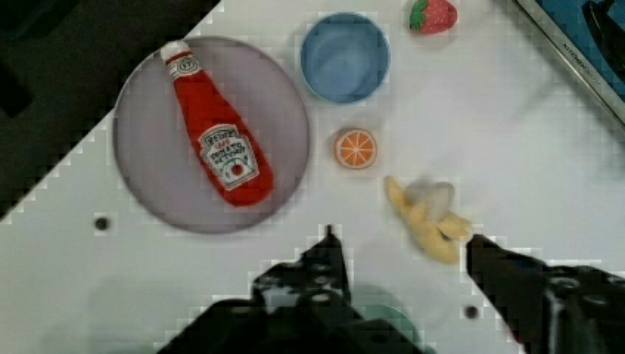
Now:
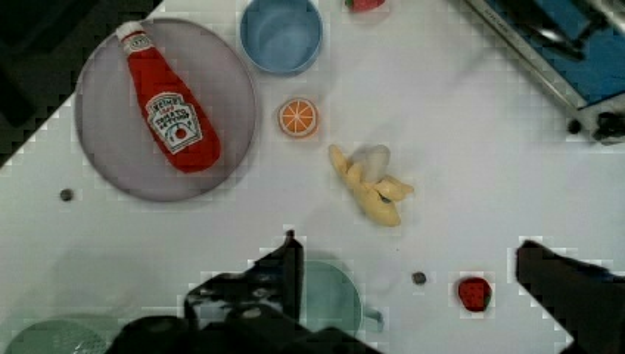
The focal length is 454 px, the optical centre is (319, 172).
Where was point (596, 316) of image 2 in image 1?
on the gripper
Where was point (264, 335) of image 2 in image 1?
on the gripper
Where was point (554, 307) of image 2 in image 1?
on the gripper
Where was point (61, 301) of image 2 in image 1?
out of view
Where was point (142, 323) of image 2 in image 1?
on the gripper
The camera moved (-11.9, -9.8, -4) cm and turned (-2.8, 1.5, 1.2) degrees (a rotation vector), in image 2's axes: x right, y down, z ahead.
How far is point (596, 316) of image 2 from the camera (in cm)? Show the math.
In image 1: it moves with the camera, so can't triangulate
Depth: about 12.4 cm
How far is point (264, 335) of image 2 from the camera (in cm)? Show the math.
In image 1: it moves with the camera, so can't triangulate
Depth: about 9.4 cm
